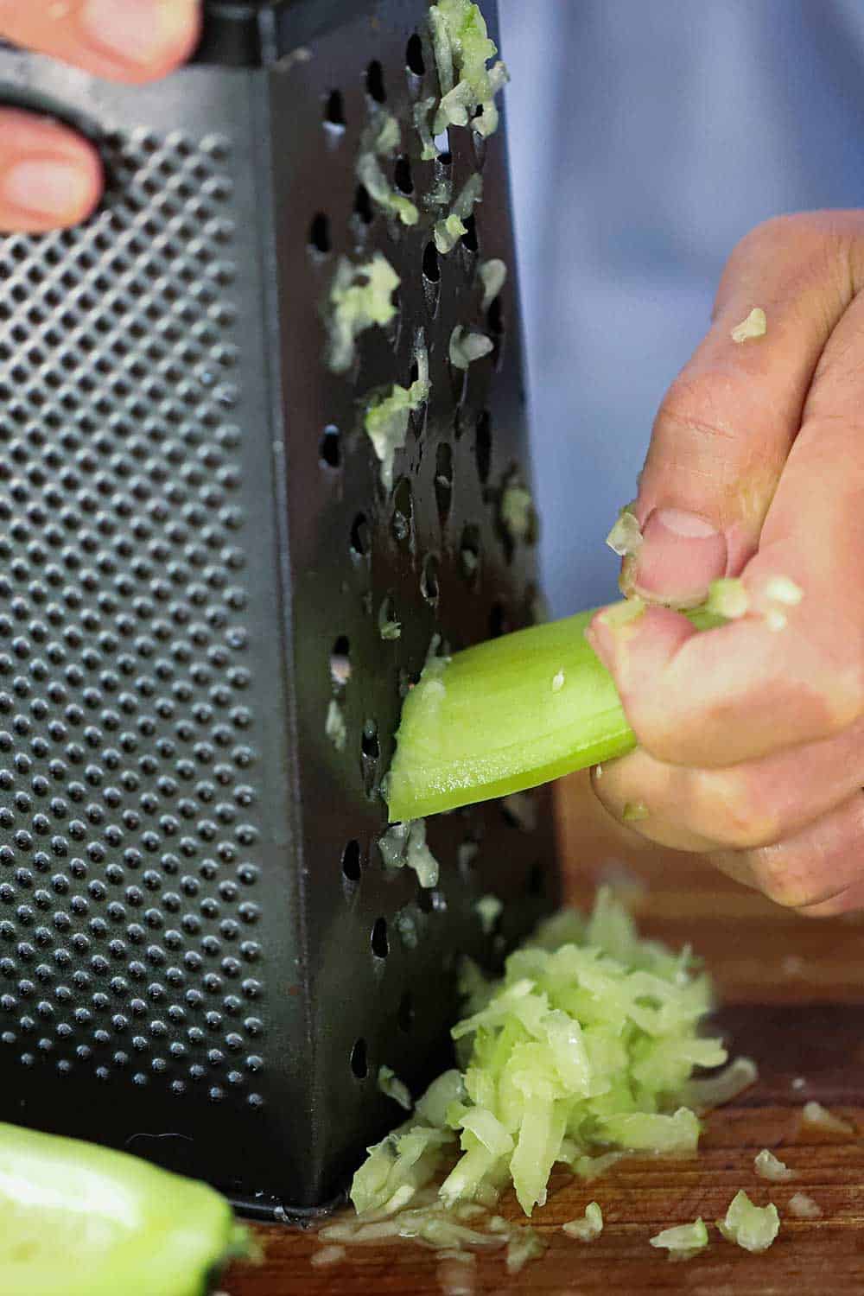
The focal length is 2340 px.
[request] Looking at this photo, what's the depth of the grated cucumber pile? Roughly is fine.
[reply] I'd say 43 cm.
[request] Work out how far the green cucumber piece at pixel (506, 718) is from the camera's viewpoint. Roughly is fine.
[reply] It's roughly 42 cm from the lens.
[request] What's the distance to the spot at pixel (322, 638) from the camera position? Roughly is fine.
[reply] The camera is 39 cm from the spot at pixel (322, 638).
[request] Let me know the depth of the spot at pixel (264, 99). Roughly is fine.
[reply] Roughly 36 cm from the viewpoint.
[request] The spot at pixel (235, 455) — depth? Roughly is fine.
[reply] I'd say 37 cm.
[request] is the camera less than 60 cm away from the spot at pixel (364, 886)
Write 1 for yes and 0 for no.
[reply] 1
